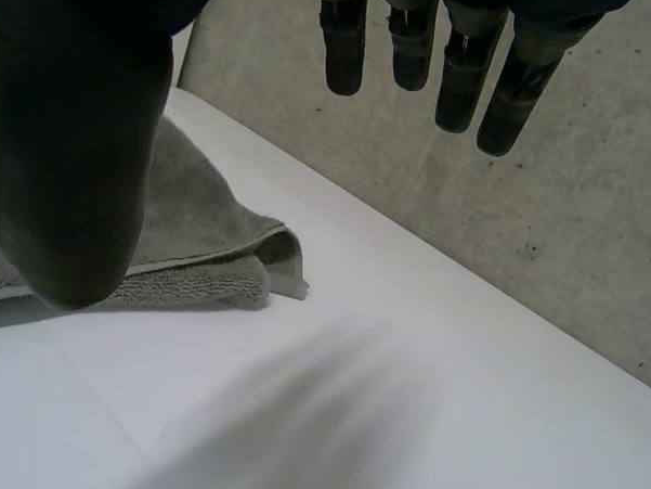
direct distance the surface at [268, 155]–the surface at [595, 46]:
50 centimetres
the surface at [595, 46] range from camera:
53 centimetres
the surface at [595, 396] depth value:
48 centimetres
the surface at [205, 97] behind the surface at [268, 155] (depth):
16 centimetres
